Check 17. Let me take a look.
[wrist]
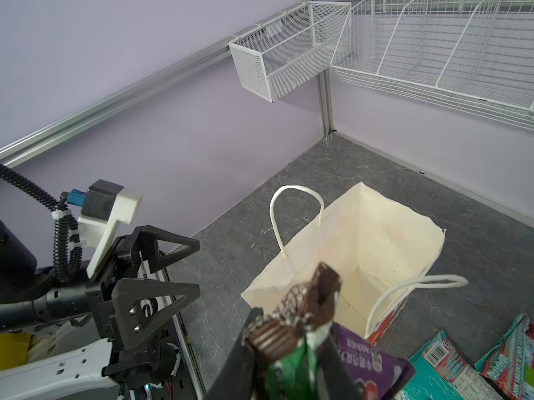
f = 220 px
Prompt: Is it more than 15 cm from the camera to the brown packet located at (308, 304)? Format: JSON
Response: {"value": false}

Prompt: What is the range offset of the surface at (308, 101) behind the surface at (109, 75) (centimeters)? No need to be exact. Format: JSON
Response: {"value_cm": 30}

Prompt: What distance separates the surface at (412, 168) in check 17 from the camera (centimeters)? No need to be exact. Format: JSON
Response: {"value_cm": 62}

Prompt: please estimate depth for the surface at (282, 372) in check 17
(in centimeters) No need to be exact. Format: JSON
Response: {"value_cm": 7}

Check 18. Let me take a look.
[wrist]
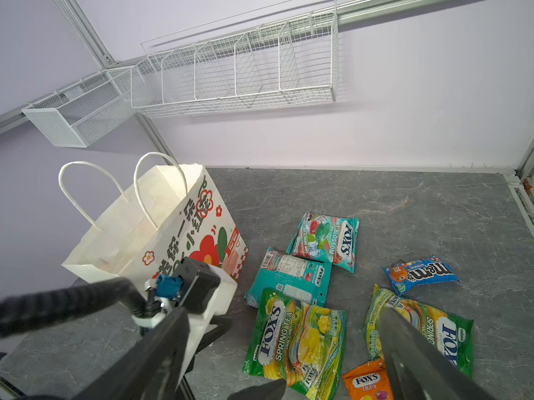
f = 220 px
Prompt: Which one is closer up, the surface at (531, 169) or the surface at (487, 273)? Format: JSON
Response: {"value": "surface at (487, 273)"}

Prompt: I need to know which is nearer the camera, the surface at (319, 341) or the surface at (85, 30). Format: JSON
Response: {"value": "surface at (319, 341)"}

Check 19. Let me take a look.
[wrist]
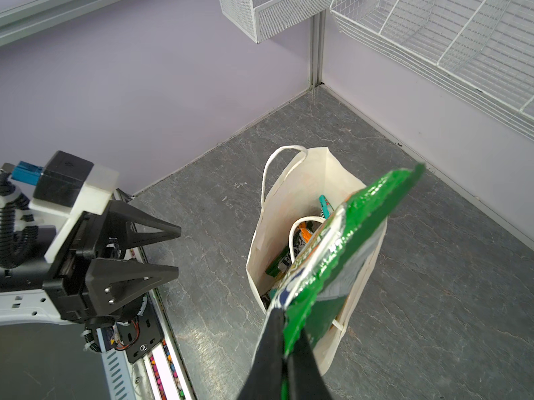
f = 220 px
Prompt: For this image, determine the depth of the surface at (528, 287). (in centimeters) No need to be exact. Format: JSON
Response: {"value_cm": 42}

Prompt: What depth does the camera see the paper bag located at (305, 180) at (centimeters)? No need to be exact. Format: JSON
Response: {"value_cm": 35}

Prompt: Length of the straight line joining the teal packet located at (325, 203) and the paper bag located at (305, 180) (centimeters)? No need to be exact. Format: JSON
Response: {"value_cm": 8}

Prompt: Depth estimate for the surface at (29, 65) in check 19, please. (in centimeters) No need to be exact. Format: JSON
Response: {"value_cm": 42}

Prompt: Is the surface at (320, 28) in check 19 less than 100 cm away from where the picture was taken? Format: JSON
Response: {"value": true}

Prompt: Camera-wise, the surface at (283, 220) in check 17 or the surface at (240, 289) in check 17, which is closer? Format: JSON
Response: {"value": "surface at (240, 289) in check 17"}

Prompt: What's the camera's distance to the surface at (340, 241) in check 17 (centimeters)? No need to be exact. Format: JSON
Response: {"value_cm": 36}

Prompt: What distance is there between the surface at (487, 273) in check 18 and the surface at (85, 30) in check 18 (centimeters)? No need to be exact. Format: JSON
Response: {"value_cm": 119}

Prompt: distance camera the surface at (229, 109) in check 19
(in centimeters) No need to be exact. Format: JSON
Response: {"value_cm": 71}

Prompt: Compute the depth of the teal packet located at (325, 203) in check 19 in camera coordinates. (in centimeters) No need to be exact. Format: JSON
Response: {"value_cm": 40}

